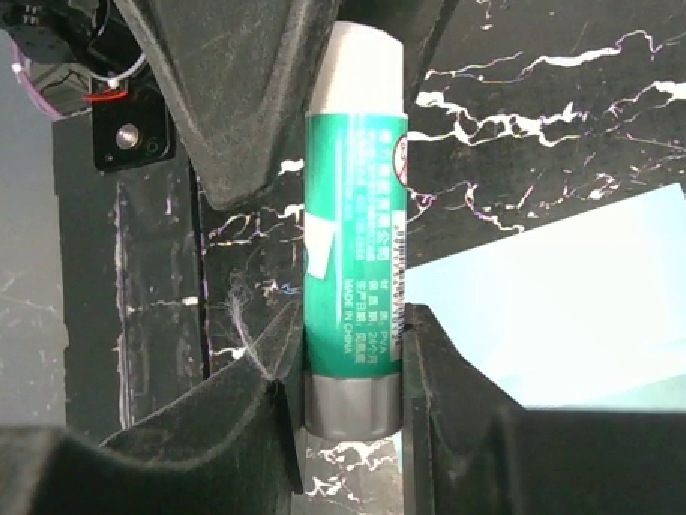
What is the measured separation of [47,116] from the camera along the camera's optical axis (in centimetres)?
56.2

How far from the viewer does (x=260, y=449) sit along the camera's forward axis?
0.085 metres

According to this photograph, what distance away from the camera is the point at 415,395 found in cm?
9.1

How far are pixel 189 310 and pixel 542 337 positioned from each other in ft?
0.834

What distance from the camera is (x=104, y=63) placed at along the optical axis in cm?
49.4

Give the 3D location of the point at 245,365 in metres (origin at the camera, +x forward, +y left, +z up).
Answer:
(0.104, 0.015, -0.017)

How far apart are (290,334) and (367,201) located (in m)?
0.028

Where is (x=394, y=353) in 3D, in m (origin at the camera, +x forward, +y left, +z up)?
(0.120, -0.010, -0.018)

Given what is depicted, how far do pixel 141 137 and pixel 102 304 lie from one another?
0.133 meters

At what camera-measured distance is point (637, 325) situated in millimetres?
383

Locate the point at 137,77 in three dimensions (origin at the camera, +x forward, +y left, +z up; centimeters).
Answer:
(52.3, 16.2, 14.3)

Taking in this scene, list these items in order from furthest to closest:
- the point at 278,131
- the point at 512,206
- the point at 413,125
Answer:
the point at 413,125
the point at 512,206
the point at 278,131

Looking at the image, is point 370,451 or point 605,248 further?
point 370,451

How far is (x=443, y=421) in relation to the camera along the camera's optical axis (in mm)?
78

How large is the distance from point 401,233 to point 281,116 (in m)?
0.031

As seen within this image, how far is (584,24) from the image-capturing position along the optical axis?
0.417m

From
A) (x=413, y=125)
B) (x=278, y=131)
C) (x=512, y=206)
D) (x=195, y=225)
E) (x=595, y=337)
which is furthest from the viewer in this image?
(x=195, y=225)

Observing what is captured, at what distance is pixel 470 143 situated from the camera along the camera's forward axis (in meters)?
0.434

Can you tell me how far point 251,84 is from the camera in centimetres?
10.7

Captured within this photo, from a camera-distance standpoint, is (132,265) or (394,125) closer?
(394,125)

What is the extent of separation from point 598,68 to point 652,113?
4.6cm

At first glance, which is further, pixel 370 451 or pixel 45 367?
pixel 45 367

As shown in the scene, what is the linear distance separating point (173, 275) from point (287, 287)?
9.4 cm
